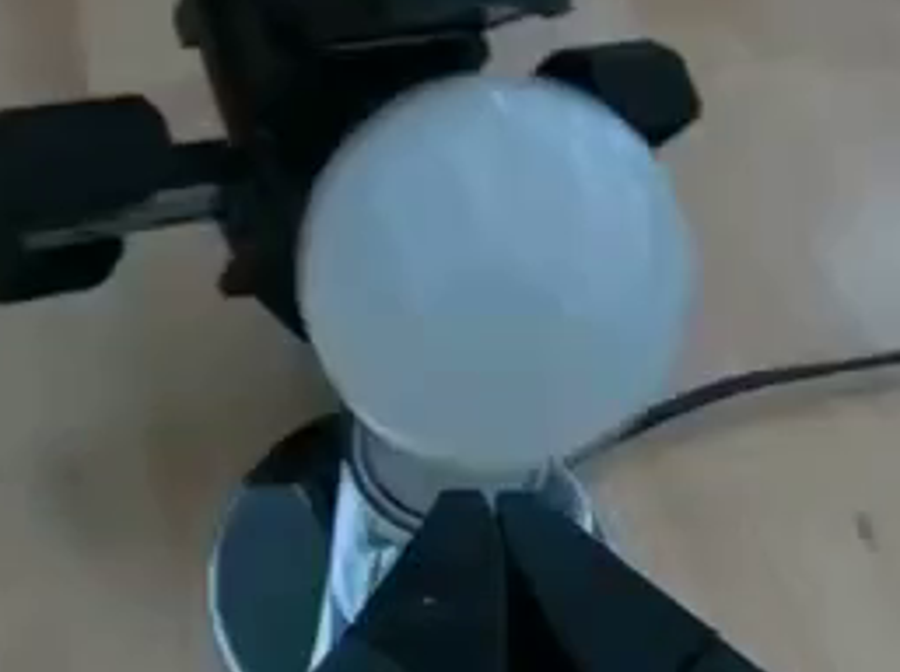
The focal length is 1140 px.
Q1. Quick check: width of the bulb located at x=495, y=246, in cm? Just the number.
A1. 5.7

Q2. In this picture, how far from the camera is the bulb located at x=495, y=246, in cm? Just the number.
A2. 15.7

